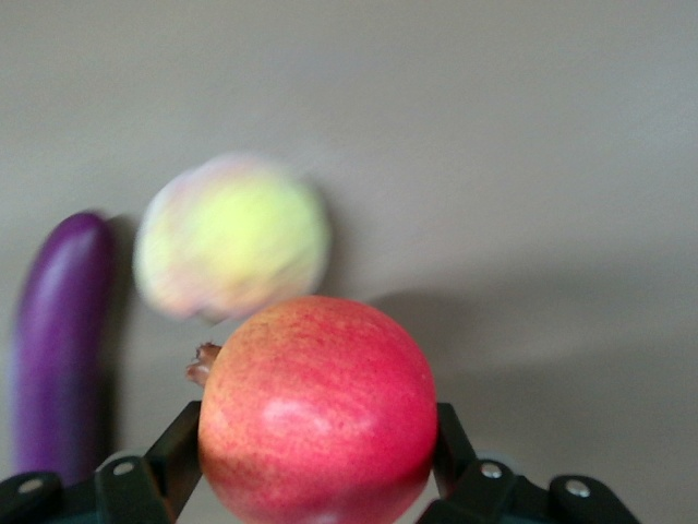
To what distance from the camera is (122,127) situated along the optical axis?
234 mm

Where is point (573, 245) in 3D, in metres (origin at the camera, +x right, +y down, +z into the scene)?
(0.114, -0.010, 0.216)

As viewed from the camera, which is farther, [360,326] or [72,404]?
[72,404]

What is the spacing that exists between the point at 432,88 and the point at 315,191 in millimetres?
81

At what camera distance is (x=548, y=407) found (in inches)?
8.71

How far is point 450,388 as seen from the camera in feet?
0.739

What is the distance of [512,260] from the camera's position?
0.718 ft

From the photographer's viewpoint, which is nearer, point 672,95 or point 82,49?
point 672,95

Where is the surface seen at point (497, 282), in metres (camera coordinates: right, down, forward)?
(0.076, 0.010, 0.220)

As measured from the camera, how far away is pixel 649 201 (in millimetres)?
211

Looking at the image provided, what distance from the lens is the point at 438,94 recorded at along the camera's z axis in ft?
0.714

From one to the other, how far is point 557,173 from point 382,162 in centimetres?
9.0

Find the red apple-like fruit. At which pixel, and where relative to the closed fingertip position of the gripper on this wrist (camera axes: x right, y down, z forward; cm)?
(316, 409), offset (0.2, -2.2, -5.6)

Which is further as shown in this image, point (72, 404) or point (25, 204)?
point (25, 204)

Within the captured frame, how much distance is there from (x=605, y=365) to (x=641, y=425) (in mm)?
37

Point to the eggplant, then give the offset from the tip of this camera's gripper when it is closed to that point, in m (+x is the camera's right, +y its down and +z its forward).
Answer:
[60, 337], offset (-0.134, -0.023, 0.044)

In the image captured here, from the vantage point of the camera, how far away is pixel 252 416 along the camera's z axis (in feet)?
0.359

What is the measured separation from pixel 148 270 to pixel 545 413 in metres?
0.206

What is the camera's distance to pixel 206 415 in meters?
0.120
